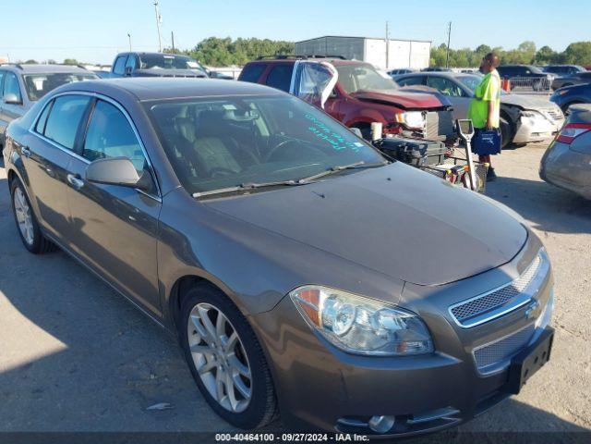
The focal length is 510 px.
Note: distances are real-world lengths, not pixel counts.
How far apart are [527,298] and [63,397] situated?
251 cm

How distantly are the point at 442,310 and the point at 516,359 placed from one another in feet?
1.52

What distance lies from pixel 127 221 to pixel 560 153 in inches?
203

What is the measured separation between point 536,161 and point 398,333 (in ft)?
28.6

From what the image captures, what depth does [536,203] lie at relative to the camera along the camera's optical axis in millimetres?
6578

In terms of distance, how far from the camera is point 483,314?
213 centimetres

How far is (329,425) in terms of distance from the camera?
209 cm

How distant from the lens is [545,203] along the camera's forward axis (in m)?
6.59

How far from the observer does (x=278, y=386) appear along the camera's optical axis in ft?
7.20

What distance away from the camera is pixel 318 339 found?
204cm

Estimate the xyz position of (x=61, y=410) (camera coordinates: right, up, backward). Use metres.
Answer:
(-1.27, -1.02, -2.75)

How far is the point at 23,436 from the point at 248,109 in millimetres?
2372

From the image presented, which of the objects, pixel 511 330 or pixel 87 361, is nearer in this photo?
pixel 511 330

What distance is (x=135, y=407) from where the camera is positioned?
2.76m

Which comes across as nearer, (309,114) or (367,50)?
(309,114)

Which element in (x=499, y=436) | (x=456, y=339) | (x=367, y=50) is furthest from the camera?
(x=367, y=50)

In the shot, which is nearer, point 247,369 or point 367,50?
point 247,369

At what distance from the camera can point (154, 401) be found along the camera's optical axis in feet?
9.21

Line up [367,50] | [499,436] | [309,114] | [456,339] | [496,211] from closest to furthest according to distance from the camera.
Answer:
[456,339] < [499,436] < [496,211] < [309,114] < [367,50]

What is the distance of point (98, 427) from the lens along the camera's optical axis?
103 inches

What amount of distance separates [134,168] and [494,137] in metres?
5.55

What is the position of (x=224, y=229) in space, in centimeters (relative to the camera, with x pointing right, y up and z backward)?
(-34, -4, -246)

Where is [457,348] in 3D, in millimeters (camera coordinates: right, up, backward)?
(654, -509, -2045)
